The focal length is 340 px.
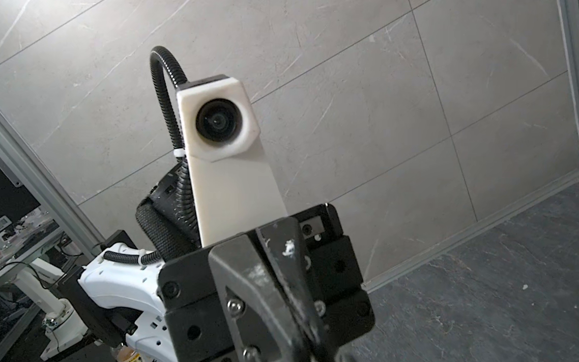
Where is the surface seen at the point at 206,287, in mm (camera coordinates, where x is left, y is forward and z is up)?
(40, 169, -48)

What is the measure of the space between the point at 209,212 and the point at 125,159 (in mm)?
553

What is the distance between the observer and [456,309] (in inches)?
23.19

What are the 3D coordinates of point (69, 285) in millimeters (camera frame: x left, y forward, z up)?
(265, 427, -118)

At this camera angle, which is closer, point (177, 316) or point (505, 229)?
point (177, 316)

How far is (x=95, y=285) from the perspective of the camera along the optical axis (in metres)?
0.422

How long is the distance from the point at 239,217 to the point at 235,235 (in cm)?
1.0

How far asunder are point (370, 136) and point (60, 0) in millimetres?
583

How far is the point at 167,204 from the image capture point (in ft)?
0.791

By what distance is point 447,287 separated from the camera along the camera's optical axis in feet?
2.083

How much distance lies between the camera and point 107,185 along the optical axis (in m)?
0.677

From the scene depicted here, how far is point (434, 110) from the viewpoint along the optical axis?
2.260ft

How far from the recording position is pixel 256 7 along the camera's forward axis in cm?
59.6

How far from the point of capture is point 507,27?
0.645 metres

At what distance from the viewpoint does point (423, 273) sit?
688mm

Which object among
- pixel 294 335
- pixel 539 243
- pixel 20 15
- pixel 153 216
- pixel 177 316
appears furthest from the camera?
pixel 539 243

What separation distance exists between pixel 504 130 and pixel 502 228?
199 mm

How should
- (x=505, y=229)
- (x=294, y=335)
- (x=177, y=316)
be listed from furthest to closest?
(x=505, y=229)
(x=177, y=316)
(x=294, y=335)

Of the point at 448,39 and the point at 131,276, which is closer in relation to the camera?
the point at 131,276

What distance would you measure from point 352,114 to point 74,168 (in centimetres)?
54.0

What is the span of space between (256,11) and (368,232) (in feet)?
1.593

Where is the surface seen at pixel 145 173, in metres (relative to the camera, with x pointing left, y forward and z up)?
(0.279, 0.677, 0.013)
